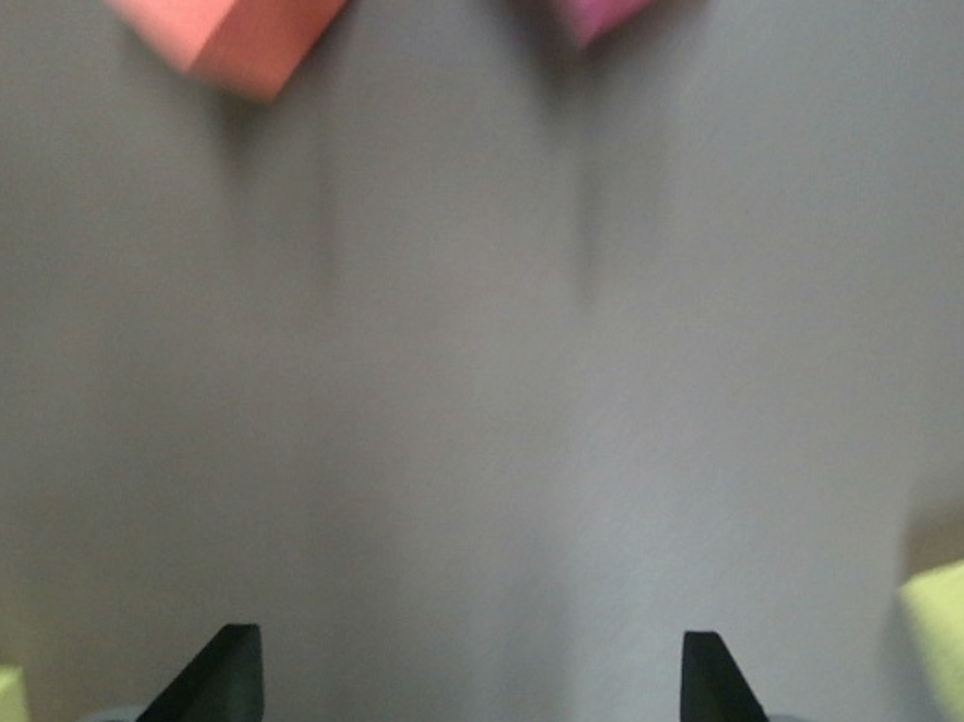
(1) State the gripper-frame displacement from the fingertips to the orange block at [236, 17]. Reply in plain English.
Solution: That's 7 centimeters left, 17 centimeters up and 6 centimeters forward.
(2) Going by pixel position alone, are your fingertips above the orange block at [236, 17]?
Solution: No.
